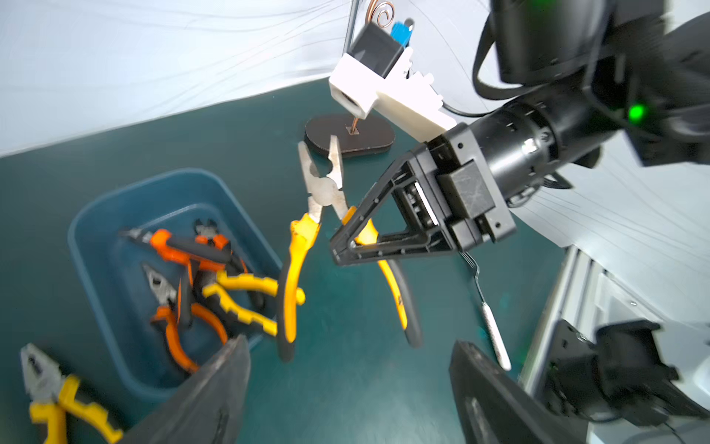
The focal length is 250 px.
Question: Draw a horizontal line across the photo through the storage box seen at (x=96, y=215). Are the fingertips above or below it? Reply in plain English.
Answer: In the photo, the fingertips are below the storage box seen at (x=96, y=215).

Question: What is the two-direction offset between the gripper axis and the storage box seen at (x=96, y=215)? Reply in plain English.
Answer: The sideways and vertical offset from the gripper's axis to the storage box seen at (x=96, y=215) is 30.1 centimetres to the left and 4.5 centimetres down.

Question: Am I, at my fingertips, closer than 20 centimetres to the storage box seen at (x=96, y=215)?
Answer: no

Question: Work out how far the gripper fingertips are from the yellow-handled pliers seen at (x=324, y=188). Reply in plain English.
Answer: The distance separating the yellow-handled pliers seen at (x=324, y=188) from the fingertips is 11.1 centimetres.

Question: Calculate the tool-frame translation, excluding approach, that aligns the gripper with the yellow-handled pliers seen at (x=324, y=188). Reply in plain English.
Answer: The in-plane displacement from the gripper axis to the yellow-handled pliers seen at (x=324, y=188) amounts to 1.9 centimetres to the left and 2.3 centimetres up.

